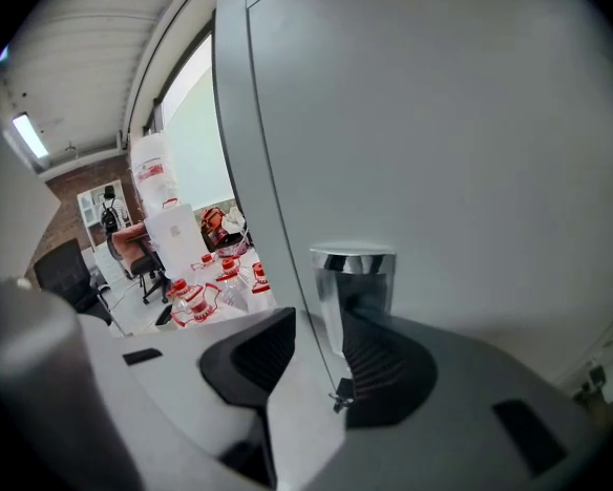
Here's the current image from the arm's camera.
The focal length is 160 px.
Where in the image do you see a chrome handle, and how far from the camera (in centimeters)? (352, 283), 8.2 cm
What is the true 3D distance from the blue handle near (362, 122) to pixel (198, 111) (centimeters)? Not in this picture
